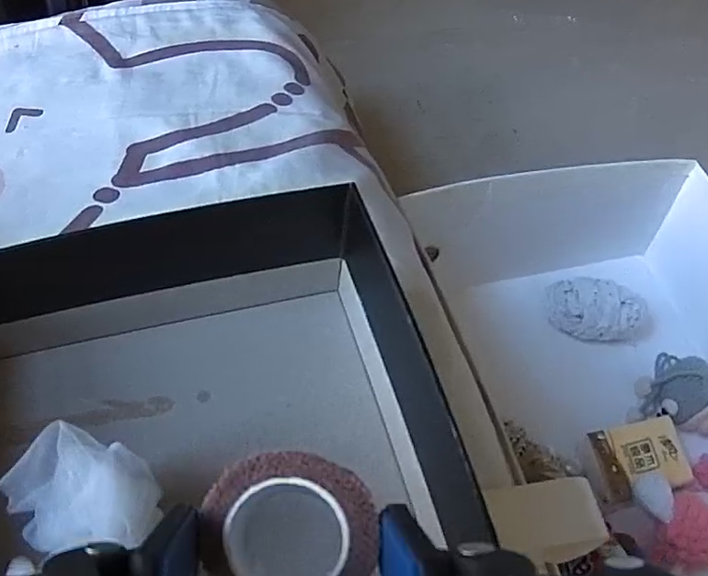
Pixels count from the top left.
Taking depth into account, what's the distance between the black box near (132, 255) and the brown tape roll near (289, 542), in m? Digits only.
0.165
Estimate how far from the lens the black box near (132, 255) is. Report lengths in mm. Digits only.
266
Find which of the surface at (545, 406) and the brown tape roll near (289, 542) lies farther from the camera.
surface at (545, 406)
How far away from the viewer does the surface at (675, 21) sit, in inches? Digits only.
35.7
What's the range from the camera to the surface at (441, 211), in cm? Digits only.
47.0
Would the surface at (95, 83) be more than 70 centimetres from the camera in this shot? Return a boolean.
false
